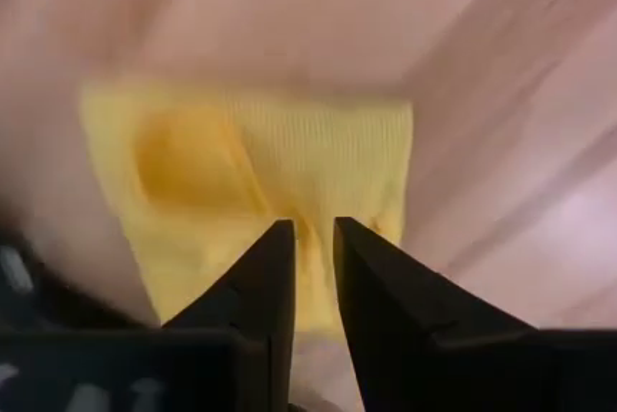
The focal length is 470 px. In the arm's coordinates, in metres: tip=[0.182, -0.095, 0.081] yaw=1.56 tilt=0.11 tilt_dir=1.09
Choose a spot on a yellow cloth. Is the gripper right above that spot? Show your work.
Yellow cloth: pixel (217, 161)
Spot straight below the gripper: (272, 121)
Offset right in the image ~ -0.024 m
Offset up in the image ~ -0.016 m
Image right, in the arm's axes = (cos(yaw), sin(yaw)) = (cos(1.56), sin(1.56)) = (0.011, 1.000)
Image up, in the arm's axes = (-sin(yaw), cos(yaw)) = (-1.000, 0.011)
Move = offset right * image right + offset up * image up = -0.024 * (0.011, 1.000) + (-0.016) * (-1.000, 0.011) = (0.016, -0.024) m
New position = tip + move = (0.182, -0.095) + (0.016, -0.024) = (0.198, -0.119) m
Distance to move = sqrt(0.016**2 + (-0.024)**2) = 0.029 m
Lined up (within 0.02 m)? 0.029 >= 0.02, so no
